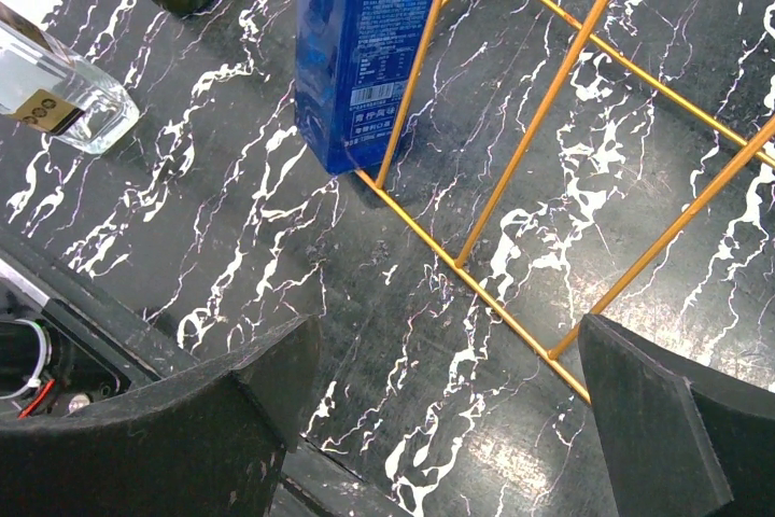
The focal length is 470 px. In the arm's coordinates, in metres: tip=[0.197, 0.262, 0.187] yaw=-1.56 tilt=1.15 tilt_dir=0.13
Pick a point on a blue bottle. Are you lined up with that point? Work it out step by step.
Blue bottle: at (357, 38)
Going straight down, the gripper lands at: (507, 353)
Offset right in the image ≈ -0.057 m
Offset up in the image ≈ 0.161 m
Image right, in the arm's axes = (cos(yaw), sin(yaw)) = (cos(-1.56), sin(-1.56)) = (0.011, -1.000)
Image up, in the arm's axes = (-sin(yaw), cos(yaw)) = (1.000, 0.011)
Move = offset right × image right + offset up × image up = -0.057 × (0.011, -1.000) + 0.161 × (1.000, 0.011) = (0.160, 0.059) m
New position = tip + move = (0.197, 0.262) + (0.160, 0.059) = (0.357, 0.321) m
Length of the move = √(0.160² + 0.059²) = 0.171 m
Lined up (within 0.02 m)? 0.171 ≥ 0.02, so no
